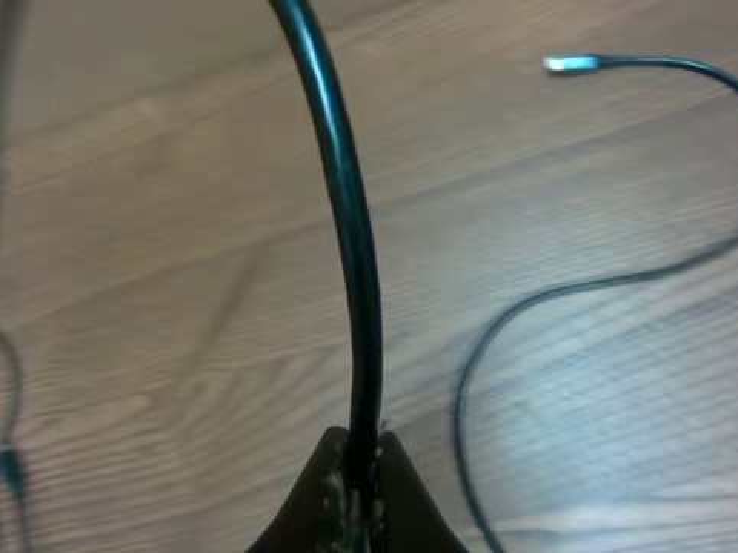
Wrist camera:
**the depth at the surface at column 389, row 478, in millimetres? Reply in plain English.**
From the lens, the surface at column 389, row 478 is about 72 millimetres away.

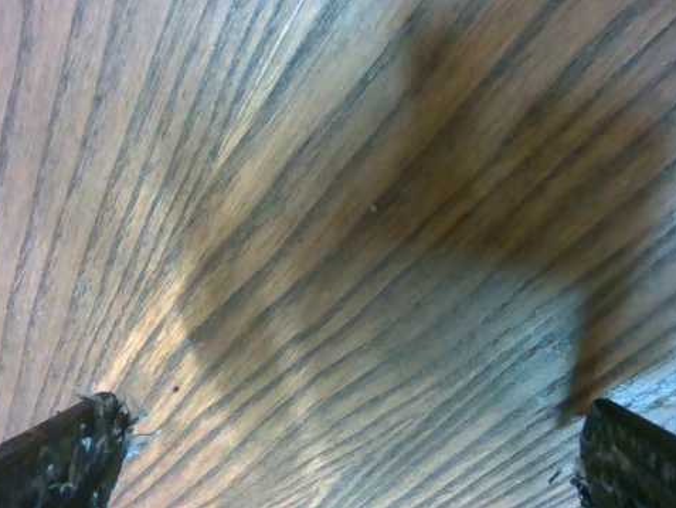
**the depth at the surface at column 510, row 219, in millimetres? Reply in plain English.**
From the lens, the surface at column 510, row 219 is about 83 millimetres away.

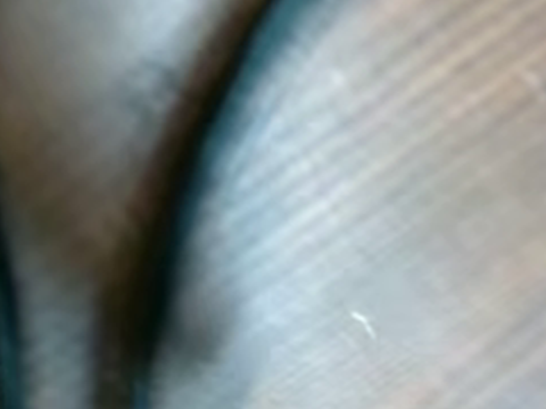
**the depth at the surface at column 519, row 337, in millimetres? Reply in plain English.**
From the lens, the surface at column 519, row 337 is about 141 millimetres away.

